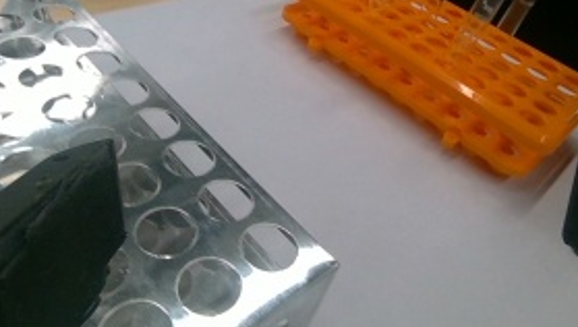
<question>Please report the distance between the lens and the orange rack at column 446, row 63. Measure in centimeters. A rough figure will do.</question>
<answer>About 32cm.</answer>
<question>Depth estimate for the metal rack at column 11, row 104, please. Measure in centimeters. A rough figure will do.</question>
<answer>About 17cm.</answer>
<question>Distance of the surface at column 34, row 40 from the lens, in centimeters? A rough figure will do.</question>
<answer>About 20cm.</answer>
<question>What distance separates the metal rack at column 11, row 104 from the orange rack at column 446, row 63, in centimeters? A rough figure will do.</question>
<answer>About 27cm.</answer>
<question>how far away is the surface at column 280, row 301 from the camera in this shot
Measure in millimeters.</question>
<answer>About 134mm.</answer>
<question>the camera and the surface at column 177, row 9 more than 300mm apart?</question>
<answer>Yes.</answer>
